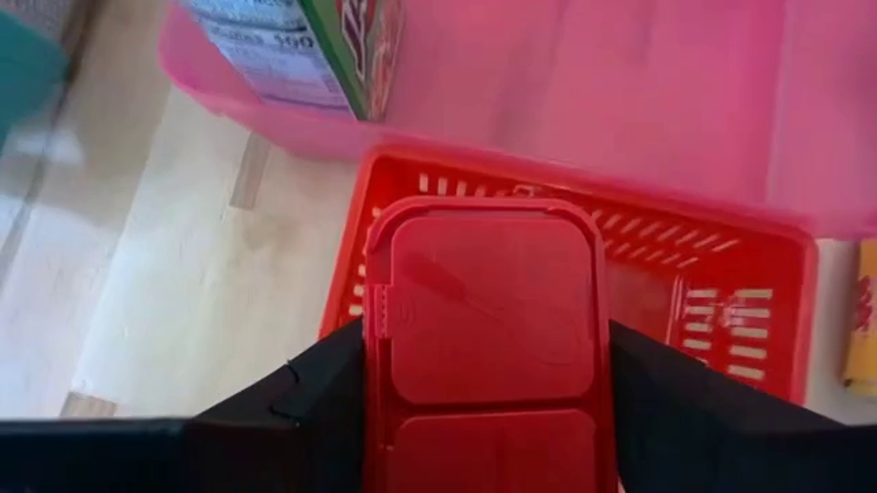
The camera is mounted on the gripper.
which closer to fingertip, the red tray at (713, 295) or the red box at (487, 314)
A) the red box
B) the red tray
A
